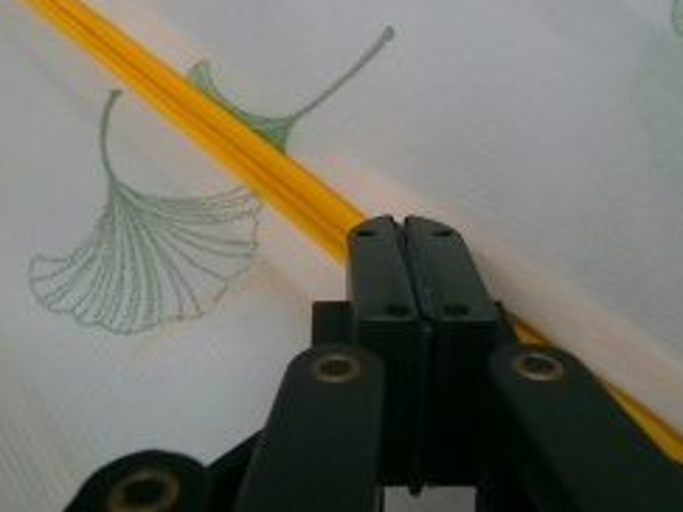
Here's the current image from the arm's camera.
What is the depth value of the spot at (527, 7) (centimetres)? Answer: 14.8 centimetres
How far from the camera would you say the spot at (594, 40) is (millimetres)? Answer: 141 millimetres
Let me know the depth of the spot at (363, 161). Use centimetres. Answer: 14.6 centimetres
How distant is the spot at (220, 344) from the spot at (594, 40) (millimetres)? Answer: 109 millimetres
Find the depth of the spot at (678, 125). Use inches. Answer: 5.1 inches
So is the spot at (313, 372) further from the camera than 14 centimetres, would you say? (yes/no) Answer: no
